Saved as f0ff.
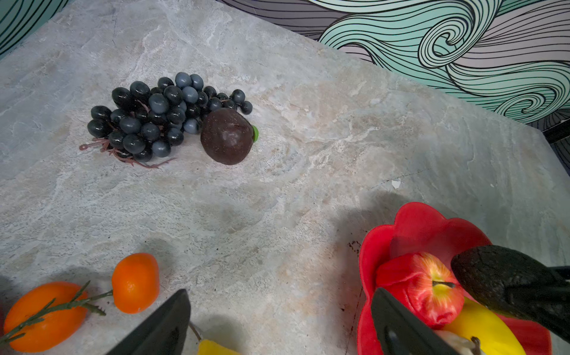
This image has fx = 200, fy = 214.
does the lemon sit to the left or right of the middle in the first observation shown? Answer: Right
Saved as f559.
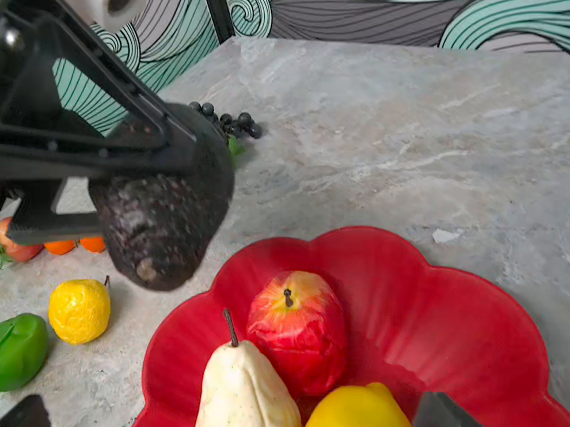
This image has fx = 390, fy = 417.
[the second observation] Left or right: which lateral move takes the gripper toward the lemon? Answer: Left
